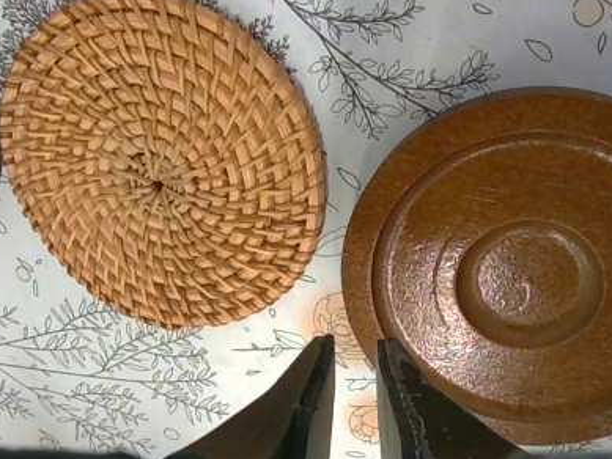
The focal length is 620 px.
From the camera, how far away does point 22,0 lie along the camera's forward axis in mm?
191

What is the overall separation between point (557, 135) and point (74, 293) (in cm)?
17.2

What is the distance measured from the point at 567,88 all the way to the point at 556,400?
3.66 inches

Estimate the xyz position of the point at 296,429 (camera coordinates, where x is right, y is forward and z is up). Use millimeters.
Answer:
(-1, 86, -28)

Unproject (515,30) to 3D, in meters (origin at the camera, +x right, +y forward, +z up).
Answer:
(0.053, 0.156, 0.051)

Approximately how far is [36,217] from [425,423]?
0.550ft

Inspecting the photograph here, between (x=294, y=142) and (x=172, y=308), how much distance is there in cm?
7.5

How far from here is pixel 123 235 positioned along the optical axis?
0.205m

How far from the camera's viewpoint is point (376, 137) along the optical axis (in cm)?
17.6

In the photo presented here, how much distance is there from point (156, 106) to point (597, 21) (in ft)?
0.399

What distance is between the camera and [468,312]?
0.587 ft

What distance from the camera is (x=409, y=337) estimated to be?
185 millimetres

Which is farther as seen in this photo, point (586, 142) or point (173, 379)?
point (173, 379)

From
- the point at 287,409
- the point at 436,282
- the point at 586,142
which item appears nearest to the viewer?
the point at 287,409

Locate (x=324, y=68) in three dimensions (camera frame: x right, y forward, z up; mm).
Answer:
(6, 173, 44)

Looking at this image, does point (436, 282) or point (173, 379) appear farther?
point (173, 379)

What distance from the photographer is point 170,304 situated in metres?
0.211

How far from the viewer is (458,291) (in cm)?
17.8

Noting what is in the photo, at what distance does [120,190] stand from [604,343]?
15.4 cm

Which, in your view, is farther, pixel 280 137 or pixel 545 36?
pixel 280 137

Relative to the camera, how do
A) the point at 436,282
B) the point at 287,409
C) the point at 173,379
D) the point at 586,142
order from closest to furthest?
the point at 287,409 < the point at 586,142 < the point at 436,282 < the point at 173,379

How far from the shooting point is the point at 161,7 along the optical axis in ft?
0.573

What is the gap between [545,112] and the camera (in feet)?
0.492
